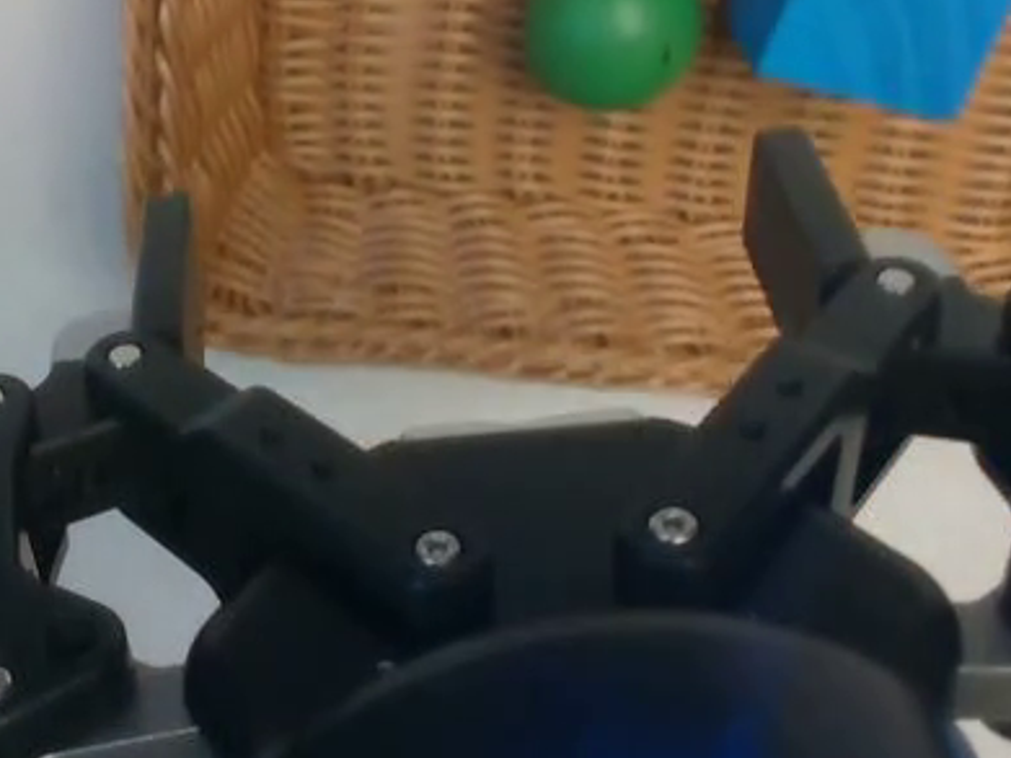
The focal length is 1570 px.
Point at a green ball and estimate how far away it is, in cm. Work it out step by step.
Position in the image: (614, 19)
Endpoints: (526, 20), (702, 20)
Apparent span = 702 - 526 = 176 px
Actual span: about 4.3 cm
Distance = focal length * actual span / apparent span = 1570 * 4.3 / 176 = 38.4 cm
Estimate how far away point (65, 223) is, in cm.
47.4
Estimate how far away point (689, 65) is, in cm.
42.2
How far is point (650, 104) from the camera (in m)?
0.429
